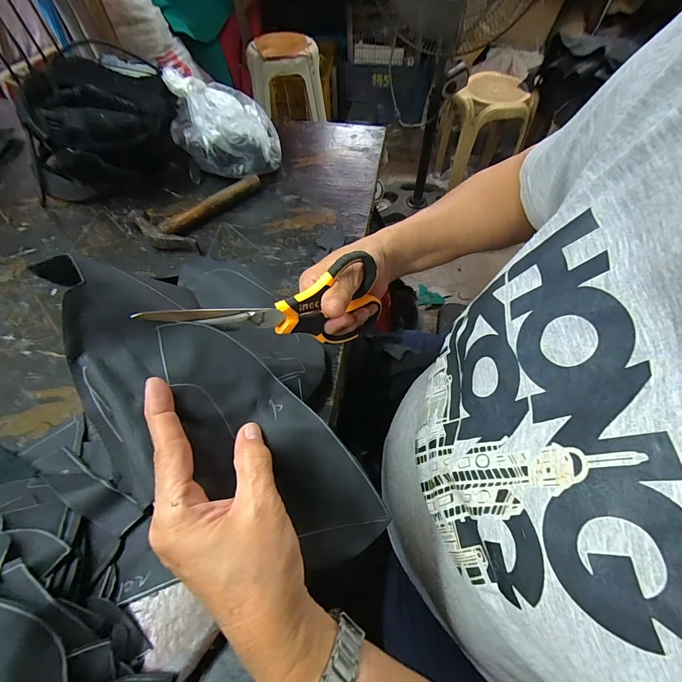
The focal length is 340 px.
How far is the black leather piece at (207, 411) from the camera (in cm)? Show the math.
Endpoints: (33, 265), (340, 562)
Real span ≈ 27.7 cm
Span in pixels = sqrt((340 - 33)^2 + (562 - 265)^2) = 427 px
Distance = focal length * real span / span in pixels = 340 * 27.7 / 427 = 22.1 cm
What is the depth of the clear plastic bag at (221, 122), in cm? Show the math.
Endpoints: (163, 69), (279, 167)
Real span ≈ 24.4 cm
Span in pixels = sqrt((279 - 163)^2 + (167 - 69)^2) = 152 px
Distance = focal length * real span / span in pixels = 340 * 24.4 / 152 = 54.6 cm
